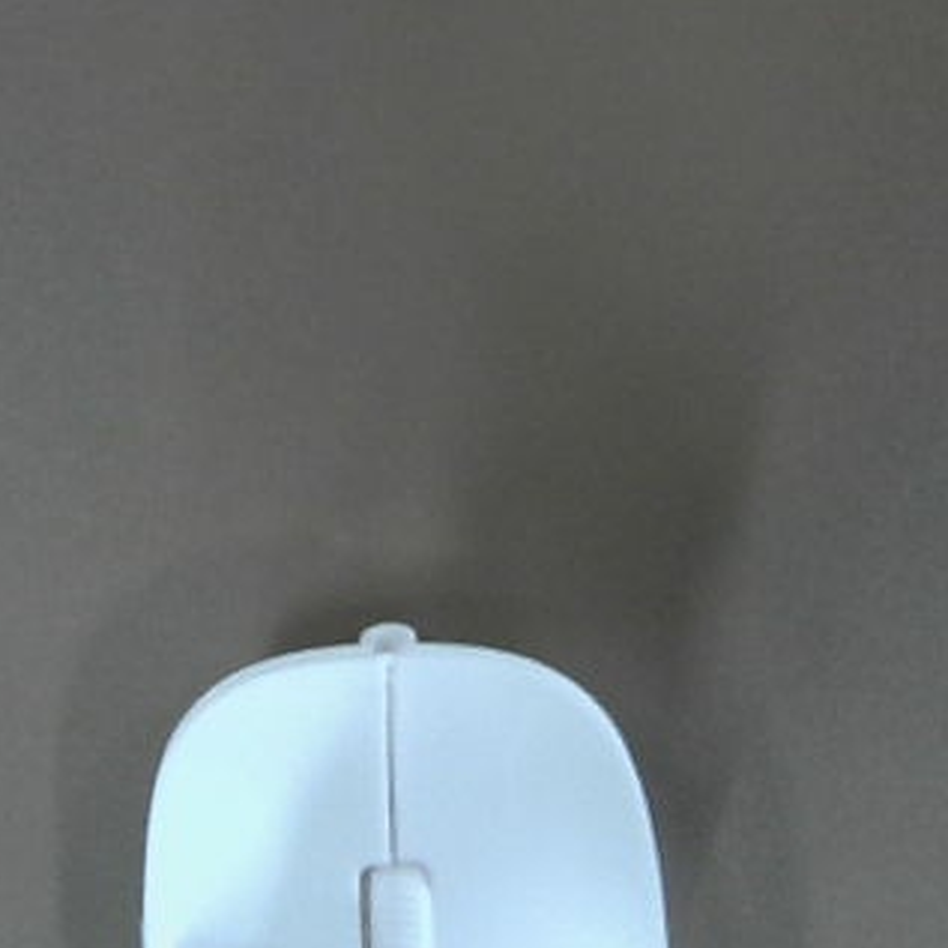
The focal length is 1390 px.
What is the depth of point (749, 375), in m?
0.154
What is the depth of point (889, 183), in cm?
14.6
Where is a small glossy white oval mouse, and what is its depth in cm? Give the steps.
Position in the image: (405, 874)
Opposite edges: (148, 870), (656, 870)
Size in the image = 656 − 148 = 508 px
Physical size ≈ 5.4 cm
Distance = focal length × physical size ÷ size in the image = 1390 × 5.4 ÷ 508 = 14.8 cm
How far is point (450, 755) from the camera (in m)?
0.146
